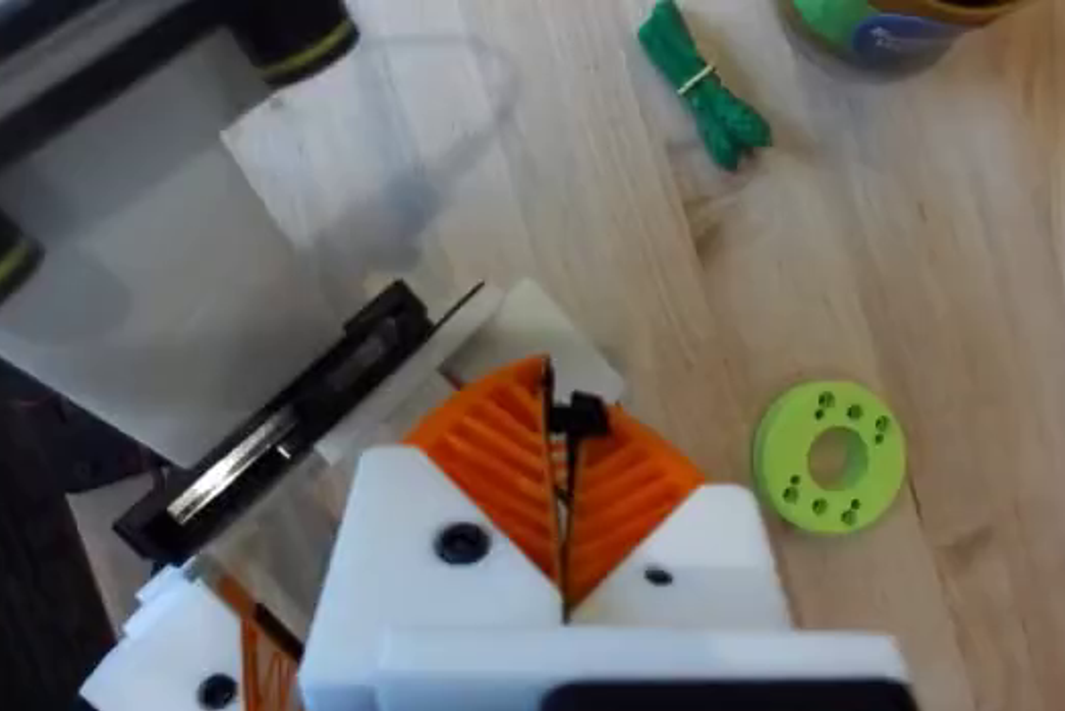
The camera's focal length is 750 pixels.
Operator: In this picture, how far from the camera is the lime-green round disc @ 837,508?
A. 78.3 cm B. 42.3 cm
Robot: B. 42.3 cm
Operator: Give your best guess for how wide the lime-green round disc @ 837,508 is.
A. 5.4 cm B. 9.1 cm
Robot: B. 9.1 cm
